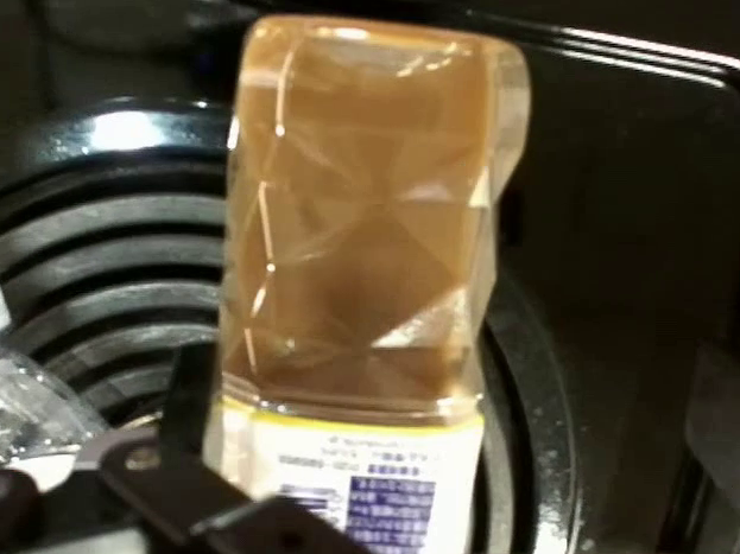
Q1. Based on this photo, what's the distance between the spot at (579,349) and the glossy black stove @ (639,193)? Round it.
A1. 5 centimetres

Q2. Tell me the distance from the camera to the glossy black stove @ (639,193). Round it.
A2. 25 centimetres

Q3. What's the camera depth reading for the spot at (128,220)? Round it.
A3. 23 centimetres

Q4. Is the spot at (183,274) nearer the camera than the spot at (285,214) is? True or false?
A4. False

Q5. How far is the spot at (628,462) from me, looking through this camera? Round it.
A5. 28 centimetres

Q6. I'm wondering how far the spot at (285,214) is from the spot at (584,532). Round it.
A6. 16 centimetres

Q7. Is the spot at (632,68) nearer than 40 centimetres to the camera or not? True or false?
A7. True

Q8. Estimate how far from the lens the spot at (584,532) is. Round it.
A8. 28 centimetres

